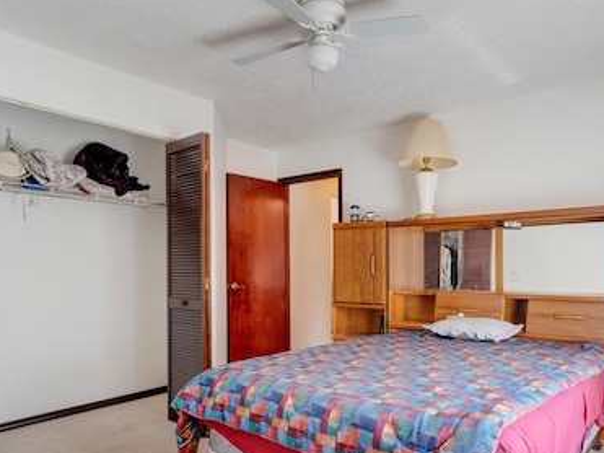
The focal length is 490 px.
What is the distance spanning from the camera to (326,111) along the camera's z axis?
4.27 meters

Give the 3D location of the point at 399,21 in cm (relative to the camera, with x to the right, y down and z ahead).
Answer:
(43, -90, 226)

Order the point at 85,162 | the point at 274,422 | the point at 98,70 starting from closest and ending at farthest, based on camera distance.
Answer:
the point at 274,422 < the point at 98,70 < the point at 85,162

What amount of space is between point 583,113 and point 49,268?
4203 mm

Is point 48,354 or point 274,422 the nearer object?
point 274,422

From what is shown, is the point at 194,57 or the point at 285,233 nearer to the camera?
the point at 194,57

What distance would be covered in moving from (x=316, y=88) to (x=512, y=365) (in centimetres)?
236

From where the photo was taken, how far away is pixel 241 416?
2.16 m

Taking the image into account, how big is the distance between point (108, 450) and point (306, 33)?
283 centimetres

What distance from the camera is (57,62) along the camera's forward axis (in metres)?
3.18

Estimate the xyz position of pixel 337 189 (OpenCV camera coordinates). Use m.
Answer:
(0.39, -0.38, 5.40)

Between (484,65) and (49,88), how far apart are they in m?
2.78

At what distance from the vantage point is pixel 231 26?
2.84m

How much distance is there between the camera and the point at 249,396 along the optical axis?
7.14ft

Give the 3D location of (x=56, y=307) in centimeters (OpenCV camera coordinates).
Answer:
(-197, 66, 393)

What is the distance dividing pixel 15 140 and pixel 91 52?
1125 mm

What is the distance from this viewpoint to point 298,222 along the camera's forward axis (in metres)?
5.76

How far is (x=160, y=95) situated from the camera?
3.73m

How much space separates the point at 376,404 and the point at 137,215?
3.33 m

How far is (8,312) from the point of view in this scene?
3661 millimetres

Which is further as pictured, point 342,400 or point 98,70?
point 98,70

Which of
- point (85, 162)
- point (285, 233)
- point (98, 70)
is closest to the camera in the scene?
point (98, 70)

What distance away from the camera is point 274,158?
18.5ft
